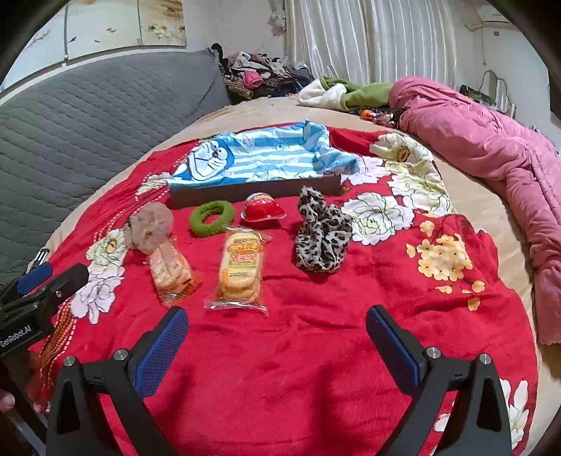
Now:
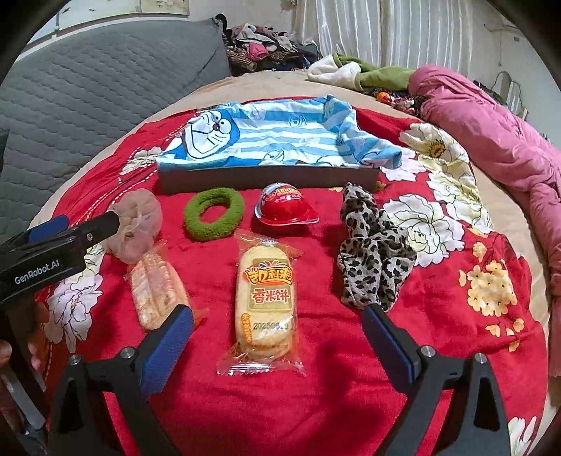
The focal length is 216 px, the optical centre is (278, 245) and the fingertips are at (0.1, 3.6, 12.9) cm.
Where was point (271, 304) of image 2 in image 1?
[242, 263]
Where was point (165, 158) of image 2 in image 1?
[174, 180]
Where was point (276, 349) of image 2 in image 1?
[245, 293]
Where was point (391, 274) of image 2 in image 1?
[329, 241]
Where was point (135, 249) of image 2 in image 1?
[153, 244]
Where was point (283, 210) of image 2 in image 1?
[261, 212]
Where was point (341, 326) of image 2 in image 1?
[296, 283]
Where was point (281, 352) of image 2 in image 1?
[249, 296]
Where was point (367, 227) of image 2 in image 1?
[314, 213]
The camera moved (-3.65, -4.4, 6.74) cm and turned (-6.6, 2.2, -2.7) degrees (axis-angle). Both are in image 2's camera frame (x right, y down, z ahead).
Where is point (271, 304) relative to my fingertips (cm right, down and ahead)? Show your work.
Same point in image 1: (242, 263)
Lens distortion: small
With the camera's turn undone = (242, 263) rotated by (6.6, -2.2, 2.7) degrees = (233, 236)
Shift in y = 236 − 304 = -68 px
Pixels from centre = 236 − 245 = -9 px
Depth = (focal length × move down − pixels from centre × move ahead) ÷ shift = (216 × (-4.4) − (-9) × 6.74) ÷ (-68) = (-950.4 − (-60.66)) ÷ (-68) = -889.74 ÷ (-68) = 13.1 cm
Right of the camera = (x − centre x) × depth ÷ focal length = (271 − 278) × 13.1 ÷ 216 = -0.4 cm
Down from the camera = (y − centre y) × depth ÷ focal length = (304 − 245) × 13.1 ÷ 216 = 3.6 cm
From the fingertips = (right, down, depth) − fingertips = (-0.4, 3.6, 13.1) − (0.1, 3.6, 12.9) = (-0.5, 0.0, 0.2) cm
Between the fingers? yes
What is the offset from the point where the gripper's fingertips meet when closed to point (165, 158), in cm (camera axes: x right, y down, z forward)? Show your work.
Same point in image 1: (174, 180)
Lens distortion: too large to triangulate
Estimated depth ≈ 25.1 cm
Right of the camera ≈ -15.6 cm
Down from the camera ≈ -12.0 cm
From the fingertips = (right, down, depth) − fingertips = (-15.6, -12.0, 25.1) − (0.1, 3.6, 12.9) = (-15.7, -15.6, 12.2) cm
Between the fingers? no
